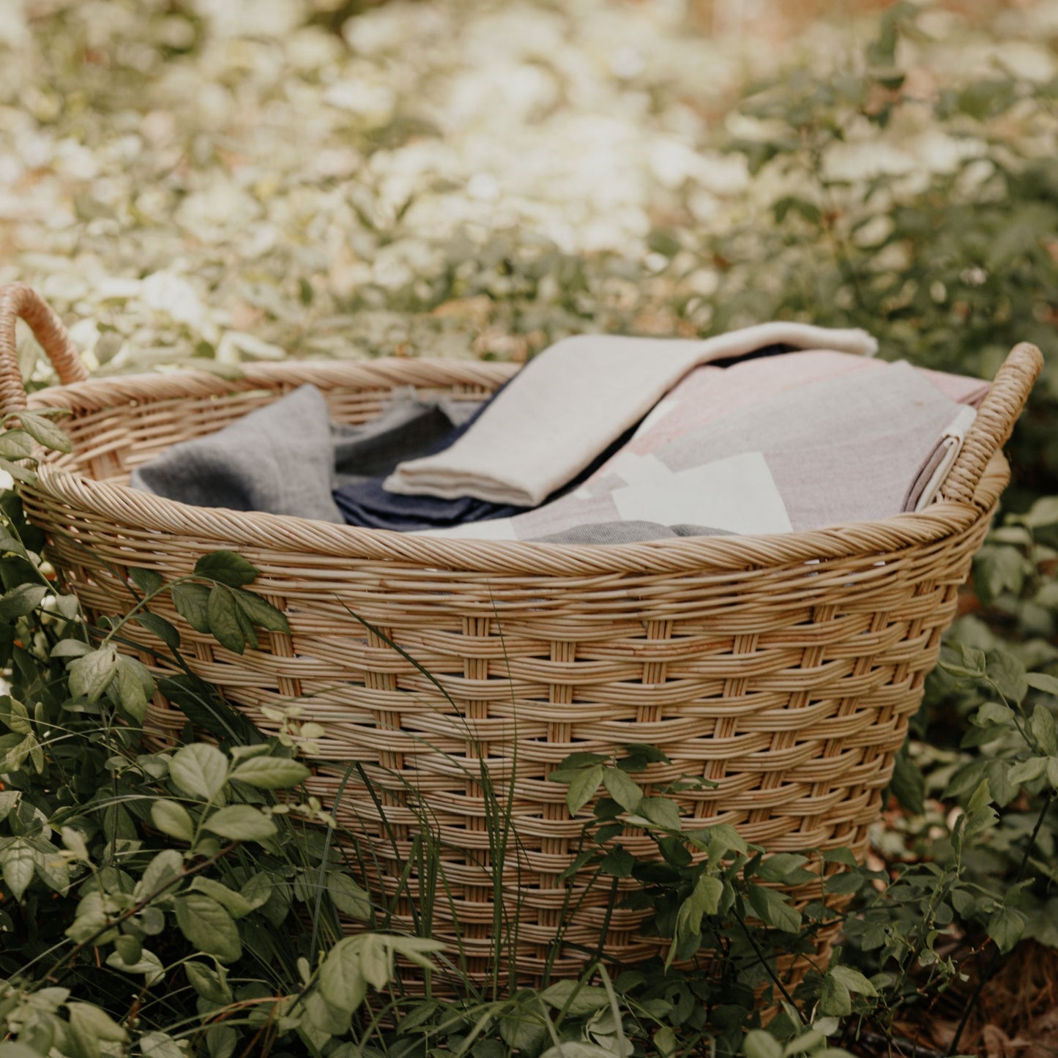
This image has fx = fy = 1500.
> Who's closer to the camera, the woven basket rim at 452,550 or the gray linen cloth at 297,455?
the woven basket rim
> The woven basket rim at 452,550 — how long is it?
49 centimetres
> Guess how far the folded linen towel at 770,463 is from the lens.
92 centimetres
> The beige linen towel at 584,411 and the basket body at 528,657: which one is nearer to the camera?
the basket body
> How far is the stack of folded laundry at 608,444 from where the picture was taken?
102 centimetres
